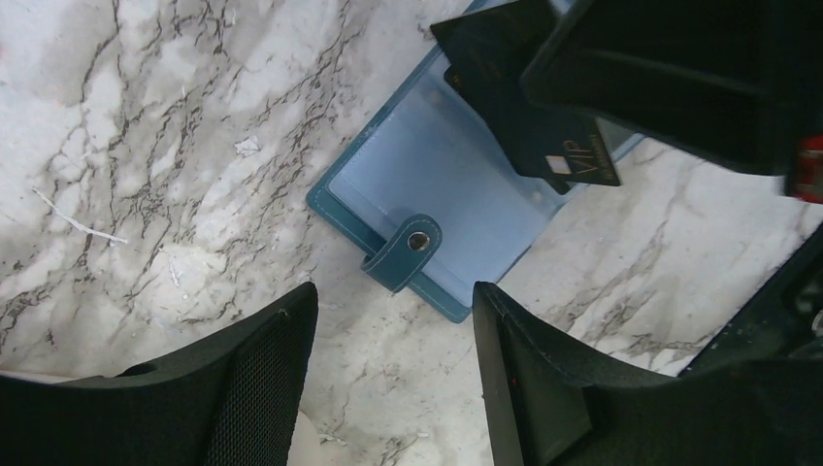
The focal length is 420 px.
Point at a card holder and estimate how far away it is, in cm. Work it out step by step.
Position in the image: (421, 193)
Edges: (365, 127), (514, 263)
Size in the image = sqrt((514 - 365)**2 + (263 - 127)**2) = 202 px
True size ~ 10.1 cm
Distance = focal length * true size / size in the image = 420 * 10.1 / 202 = 21.0 cm
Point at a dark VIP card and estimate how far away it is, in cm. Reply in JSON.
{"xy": [549, 138], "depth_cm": 17.1}
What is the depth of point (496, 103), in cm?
17.8
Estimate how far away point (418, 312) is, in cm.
22.5
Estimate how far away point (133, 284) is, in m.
0.20
